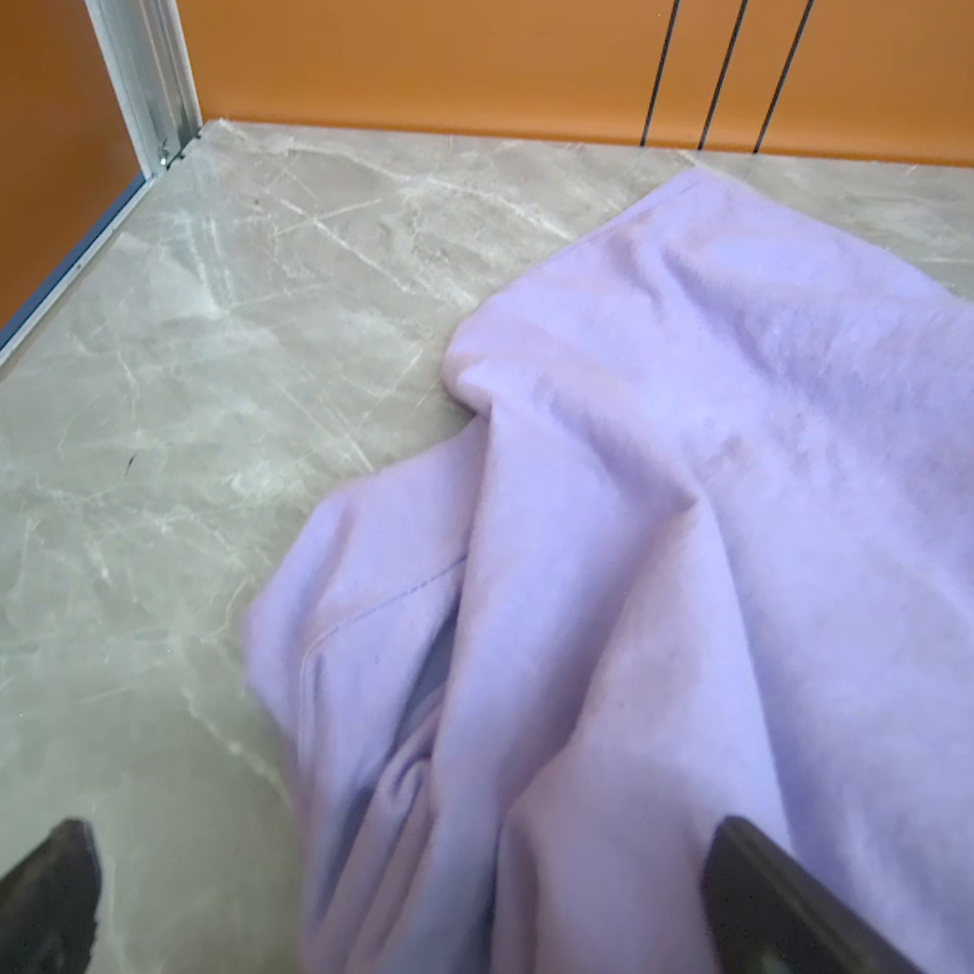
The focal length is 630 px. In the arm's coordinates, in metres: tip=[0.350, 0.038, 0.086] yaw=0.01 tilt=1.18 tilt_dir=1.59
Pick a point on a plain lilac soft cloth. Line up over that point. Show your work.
Plain lilac soft cloth: at (836, 559)
Going straight down, the gripper lands at: (406, 897)
Gap right in the image ≈ 0.114 m
Gap up in the image ≈ 0.072 m
Image right, in the arm's axes = (cos(yaw), sin(yaw)) = (cos(0.01), sin(0.01)) = (1.000, 0.010)
Image up, in the arm's axes = (-sin(yaw), cos(yaw)) = (-0.010, 1.000)
Move = gap right * image right + gap up * image up = 0.114 * (1.000, 0.010) + 0.072 * (-0.010, 1.000) = (0.113, 0.073) m
Goal = tip + move = (0.350, 0.038) + (0.113, 0.073) = (0.463, 0.111) m
Distance to move = sqrt(0.113^2 + 0.073^2) = 0.135 m
Lined up before moving (within 0.02 m)? 0.135 >= 0.02, so no
